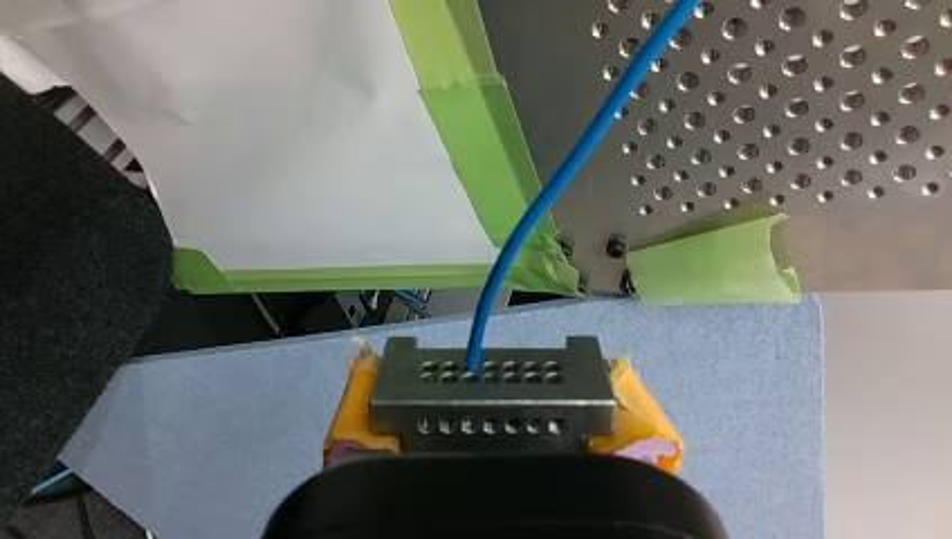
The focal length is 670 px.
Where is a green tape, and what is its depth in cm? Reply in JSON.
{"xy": [715, 266], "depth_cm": 34.5}
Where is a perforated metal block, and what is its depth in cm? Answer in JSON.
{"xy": [526, 405], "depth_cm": 11.1}
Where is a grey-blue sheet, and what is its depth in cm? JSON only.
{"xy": [196, 443], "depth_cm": 57.1}
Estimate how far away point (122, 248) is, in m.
0.48
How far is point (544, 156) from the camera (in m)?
0.33
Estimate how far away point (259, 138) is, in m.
0.39
